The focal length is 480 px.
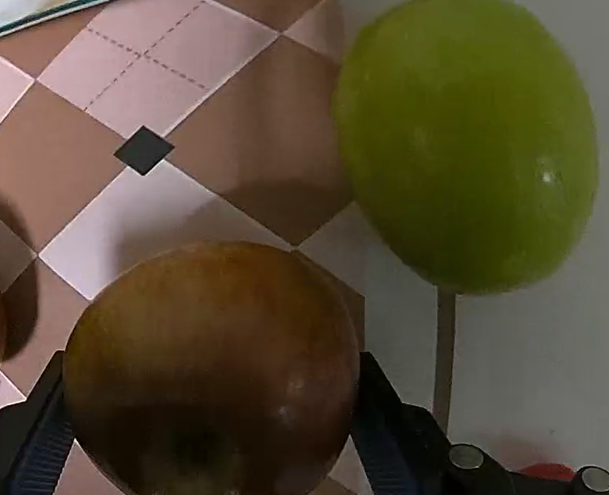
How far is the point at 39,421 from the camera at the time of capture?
0.253 feet

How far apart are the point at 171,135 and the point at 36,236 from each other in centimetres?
5.9

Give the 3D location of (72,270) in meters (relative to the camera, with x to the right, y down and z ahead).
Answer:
(-0.073, 0.008, 0.141)

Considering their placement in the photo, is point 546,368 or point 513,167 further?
point 546,368

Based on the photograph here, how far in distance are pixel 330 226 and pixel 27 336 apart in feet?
0.357

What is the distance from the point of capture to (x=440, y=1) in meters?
0.081

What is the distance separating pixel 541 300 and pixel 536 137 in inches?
2.55

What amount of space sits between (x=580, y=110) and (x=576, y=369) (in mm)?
80

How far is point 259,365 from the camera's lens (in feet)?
0.263

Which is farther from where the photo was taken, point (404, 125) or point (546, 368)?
point (546, 368)

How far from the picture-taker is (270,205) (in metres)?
0.132

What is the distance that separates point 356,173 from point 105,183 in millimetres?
85

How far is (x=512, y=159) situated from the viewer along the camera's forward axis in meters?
0.075

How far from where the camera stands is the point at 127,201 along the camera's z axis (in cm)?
13.7

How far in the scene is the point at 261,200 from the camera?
0.132m

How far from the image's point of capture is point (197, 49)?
0.132 meters

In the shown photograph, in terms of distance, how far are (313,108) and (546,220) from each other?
7.3 cm

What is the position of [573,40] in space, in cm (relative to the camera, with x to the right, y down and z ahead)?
(8.3, -5.9, 11.8)

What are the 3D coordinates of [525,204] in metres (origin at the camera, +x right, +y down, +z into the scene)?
(0.038, -0.007, 0.077)

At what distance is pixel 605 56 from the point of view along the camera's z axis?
11.6 centimetres
